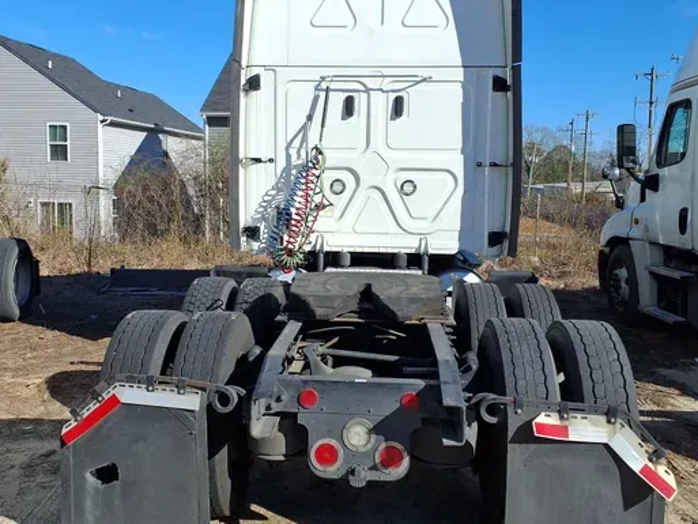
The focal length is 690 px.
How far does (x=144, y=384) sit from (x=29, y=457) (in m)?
2.03

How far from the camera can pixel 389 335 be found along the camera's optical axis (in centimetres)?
443

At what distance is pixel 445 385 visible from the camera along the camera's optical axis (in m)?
3.08

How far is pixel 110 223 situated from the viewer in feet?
57.0

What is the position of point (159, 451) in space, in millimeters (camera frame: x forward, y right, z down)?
(3000, -813, 812)

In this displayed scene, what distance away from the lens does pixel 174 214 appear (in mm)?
16042

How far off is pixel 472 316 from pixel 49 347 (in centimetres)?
510

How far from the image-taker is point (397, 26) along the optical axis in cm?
575

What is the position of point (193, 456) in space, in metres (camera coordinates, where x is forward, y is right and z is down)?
(3.01, -0.67, 0.84)

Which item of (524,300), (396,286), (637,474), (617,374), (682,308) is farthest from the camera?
(682,308)

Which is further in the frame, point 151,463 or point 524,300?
point 524,300

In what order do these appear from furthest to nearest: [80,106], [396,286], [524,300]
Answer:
1. [80,106]
2. [524,300]
3. [396,286]

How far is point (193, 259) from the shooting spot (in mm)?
14354

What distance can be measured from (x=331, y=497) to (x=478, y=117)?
3.34 meters

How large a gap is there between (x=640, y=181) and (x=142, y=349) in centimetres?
693

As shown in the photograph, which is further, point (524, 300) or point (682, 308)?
point (682, 308)

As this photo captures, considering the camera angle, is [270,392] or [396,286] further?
[396,286]

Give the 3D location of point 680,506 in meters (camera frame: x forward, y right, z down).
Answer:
(3.96, 1.87, 1.38)

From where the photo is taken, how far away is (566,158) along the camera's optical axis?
162ft

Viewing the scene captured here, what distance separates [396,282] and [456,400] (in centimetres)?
151

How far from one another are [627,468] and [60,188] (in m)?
21.0

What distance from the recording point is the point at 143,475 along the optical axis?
300cm

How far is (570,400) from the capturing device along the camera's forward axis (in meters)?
3.35
